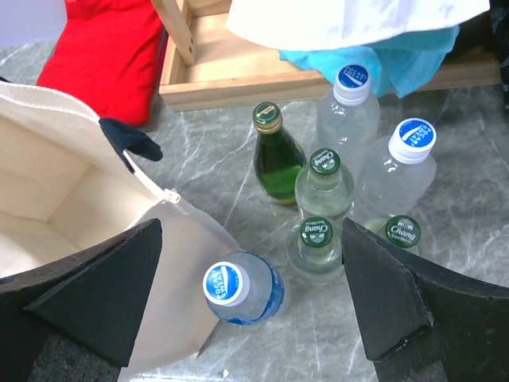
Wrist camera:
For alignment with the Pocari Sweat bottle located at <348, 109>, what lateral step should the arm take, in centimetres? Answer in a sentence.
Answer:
The arm's lateral step to align the jaws with the Pocari Sweat bottle located at <348, 109> is 8.4 centimetres to the right.
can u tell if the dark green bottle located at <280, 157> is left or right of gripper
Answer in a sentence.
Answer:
In this image, the dark green bottle located at <280, 157> sits on the gripper's right.
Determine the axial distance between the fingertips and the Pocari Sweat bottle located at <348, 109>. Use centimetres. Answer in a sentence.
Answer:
The Pocari Sweat bottle located at <348, 109> lies ahead of the gripper tips, along the gripper axis, by 15.8 centimetres.
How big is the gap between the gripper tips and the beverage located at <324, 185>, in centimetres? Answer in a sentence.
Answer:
The Euclidean distance from the gripper fingertips to the beverage located at <324, 185> is 16.8 centimetres.
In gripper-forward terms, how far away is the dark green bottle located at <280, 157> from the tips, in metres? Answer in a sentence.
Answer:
Ignoring sideways offset, the dark green bottle located at <280, 157> is ahead of the fingertips along the tool axis by 0.163 metres.
